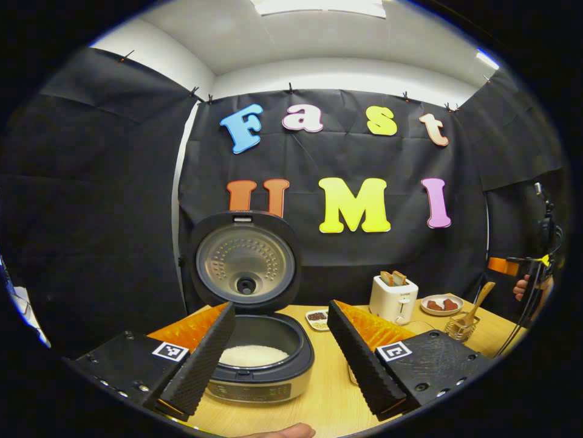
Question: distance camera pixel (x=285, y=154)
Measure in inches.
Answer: Its depth is about 35.8 in.

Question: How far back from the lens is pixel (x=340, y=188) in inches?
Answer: It's roughly 34.1 in from the lens.

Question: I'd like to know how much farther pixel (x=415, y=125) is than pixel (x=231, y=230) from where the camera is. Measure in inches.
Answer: Pixel (x=415, y=125) is farther by 18.2 in.

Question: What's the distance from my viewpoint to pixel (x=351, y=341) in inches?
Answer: I'd estimate 3.4 in.

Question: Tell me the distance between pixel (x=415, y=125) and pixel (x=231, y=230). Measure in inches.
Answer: They're about 44.7 in apart.

